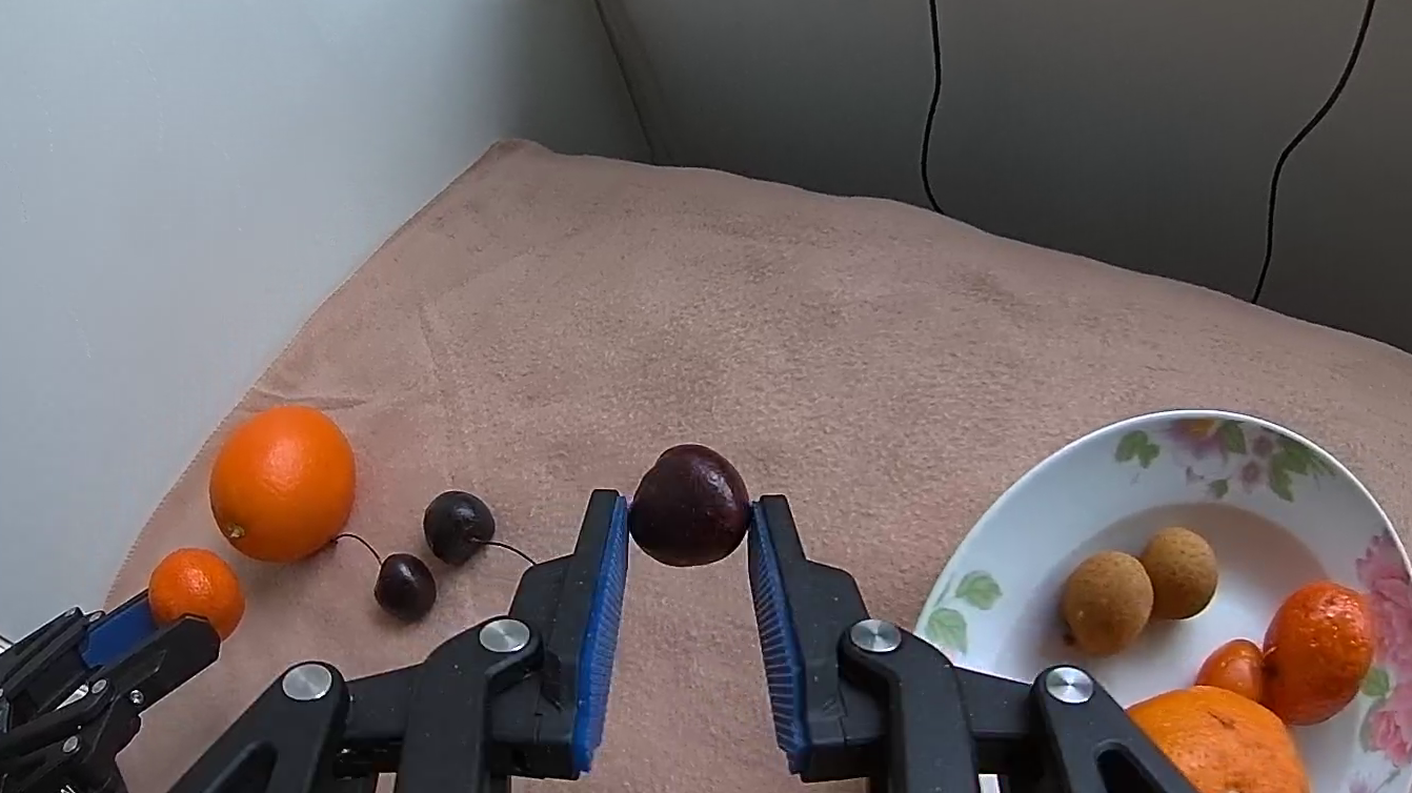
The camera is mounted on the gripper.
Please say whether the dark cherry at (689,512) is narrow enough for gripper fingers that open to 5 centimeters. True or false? True
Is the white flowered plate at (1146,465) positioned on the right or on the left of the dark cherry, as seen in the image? right
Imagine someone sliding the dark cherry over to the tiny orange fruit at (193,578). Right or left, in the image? left
